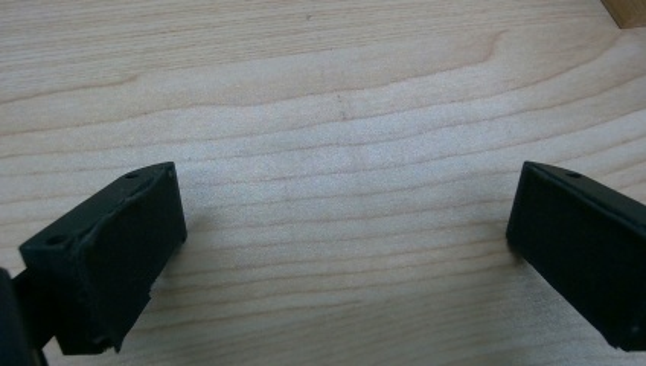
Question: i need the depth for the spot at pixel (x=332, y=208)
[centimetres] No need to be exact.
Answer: Approximately 10 centimetres.

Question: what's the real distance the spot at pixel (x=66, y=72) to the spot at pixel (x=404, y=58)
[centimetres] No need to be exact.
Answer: About 12 centimetres.

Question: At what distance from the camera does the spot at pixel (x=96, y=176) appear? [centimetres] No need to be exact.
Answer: It's about 10 centimetres away.

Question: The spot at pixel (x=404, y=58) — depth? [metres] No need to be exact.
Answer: Estimated at 0.12 metres.

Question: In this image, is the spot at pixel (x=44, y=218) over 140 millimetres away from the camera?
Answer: No

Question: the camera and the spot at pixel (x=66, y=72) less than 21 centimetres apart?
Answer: Yes

